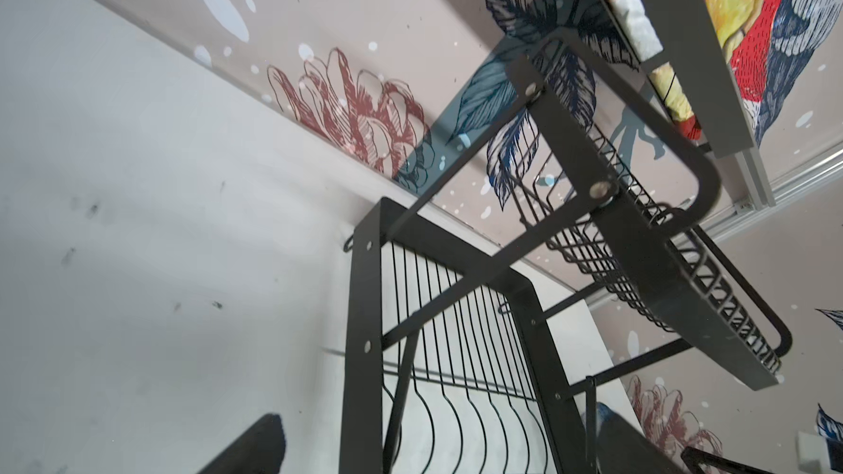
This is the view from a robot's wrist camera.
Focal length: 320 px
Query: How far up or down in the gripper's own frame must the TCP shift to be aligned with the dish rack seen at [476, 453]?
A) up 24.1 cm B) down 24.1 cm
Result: B) down 24.1 cm
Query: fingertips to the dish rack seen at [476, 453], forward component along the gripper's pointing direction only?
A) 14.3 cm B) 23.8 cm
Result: A) 14.3 cm
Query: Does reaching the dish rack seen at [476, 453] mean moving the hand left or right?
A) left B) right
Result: B) right
